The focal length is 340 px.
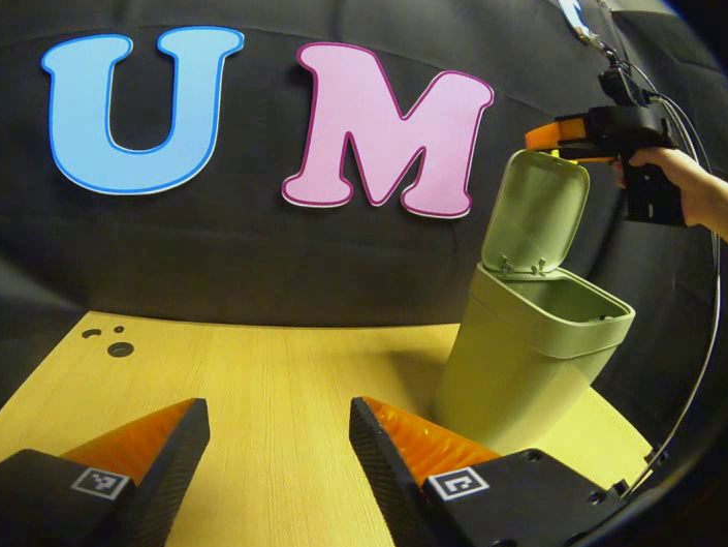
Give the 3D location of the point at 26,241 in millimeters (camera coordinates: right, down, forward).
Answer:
(-591, -59, 356)

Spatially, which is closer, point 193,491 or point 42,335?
point 193,491

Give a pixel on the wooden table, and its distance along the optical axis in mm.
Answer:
(254, 393), 485 mm

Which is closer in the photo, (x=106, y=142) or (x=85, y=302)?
(x=106, y=142)

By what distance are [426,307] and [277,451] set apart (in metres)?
0.45

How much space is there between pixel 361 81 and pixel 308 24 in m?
0.13

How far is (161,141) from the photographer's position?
0.38m

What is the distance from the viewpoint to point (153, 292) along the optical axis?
1.686ft

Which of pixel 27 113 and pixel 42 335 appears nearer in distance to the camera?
pixel 27 113

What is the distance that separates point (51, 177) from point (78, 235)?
12.9 cm

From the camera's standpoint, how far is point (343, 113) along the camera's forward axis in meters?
0.45

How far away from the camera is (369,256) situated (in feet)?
2.00

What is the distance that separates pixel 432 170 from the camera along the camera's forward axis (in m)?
0.55

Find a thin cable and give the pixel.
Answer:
(699, 372)

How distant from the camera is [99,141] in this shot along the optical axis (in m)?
0.33

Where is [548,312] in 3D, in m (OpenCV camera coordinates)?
(0.338, 0.080, 0.526)

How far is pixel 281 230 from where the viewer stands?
523mm

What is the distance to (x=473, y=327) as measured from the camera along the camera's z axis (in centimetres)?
45.0

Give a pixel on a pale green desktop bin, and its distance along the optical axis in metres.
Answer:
(523, 362), 0.344 metres

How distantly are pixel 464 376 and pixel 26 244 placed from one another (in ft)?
2.58
